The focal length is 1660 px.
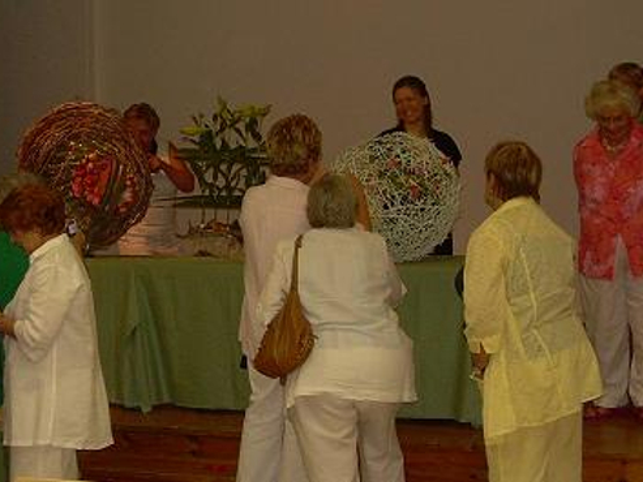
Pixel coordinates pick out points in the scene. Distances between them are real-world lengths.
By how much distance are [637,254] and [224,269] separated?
1608 millimetres

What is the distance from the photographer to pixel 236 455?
21.1ft

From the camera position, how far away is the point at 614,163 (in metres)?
6.39

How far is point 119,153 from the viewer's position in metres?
6.59

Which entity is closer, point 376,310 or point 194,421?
point 376,310

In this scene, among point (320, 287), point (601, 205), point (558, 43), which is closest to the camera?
point (320, 287)

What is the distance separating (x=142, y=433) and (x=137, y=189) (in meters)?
0.97

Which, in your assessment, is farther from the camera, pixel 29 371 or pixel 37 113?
pixel 37 113

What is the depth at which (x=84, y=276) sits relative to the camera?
5044mm

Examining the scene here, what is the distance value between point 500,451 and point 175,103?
591 cm

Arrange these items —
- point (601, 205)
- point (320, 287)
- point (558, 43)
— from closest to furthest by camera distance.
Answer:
point (320, 287), point (601, 205), point (558, 43)

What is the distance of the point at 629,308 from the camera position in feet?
21.6

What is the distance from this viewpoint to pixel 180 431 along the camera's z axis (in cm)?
648

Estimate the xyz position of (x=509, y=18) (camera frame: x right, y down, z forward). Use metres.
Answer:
(1.08, -1.28, 9.61)

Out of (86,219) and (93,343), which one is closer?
(93,343)

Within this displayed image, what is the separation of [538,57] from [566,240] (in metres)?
4.68

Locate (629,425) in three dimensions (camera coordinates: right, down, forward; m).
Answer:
(1.21, 0.73, 6.57)

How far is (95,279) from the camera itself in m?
6.76

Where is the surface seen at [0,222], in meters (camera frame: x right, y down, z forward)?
(-1.00, -0.06, 5.17)

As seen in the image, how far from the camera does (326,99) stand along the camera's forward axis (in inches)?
398

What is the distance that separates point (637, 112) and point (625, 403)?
123 cm

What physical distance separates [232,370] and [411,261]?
2.77ft

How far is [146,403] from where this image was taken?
6767 mm
